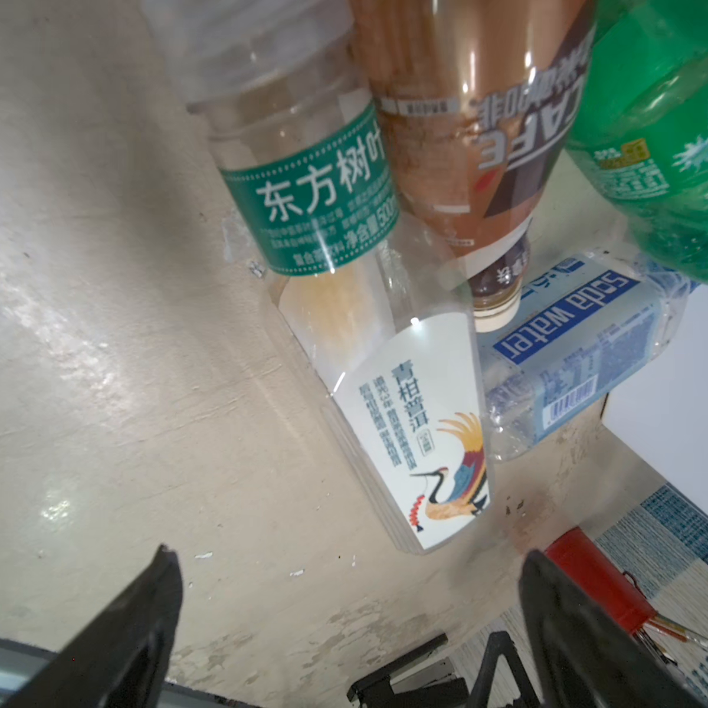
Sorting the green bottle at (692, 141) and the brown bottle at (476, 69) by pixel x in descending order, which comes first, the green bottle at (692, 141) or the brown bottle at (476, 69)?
the green bottle

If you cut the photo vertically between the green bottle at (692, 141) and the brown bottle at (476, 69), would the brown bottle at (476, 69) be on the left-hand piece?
yes

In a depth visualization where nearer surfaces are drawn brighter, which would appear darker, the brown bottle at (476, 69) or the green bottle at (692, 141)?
the green bottle

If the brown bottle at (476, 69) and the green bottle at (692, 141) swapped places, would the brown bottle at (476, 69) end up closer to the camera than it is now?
no

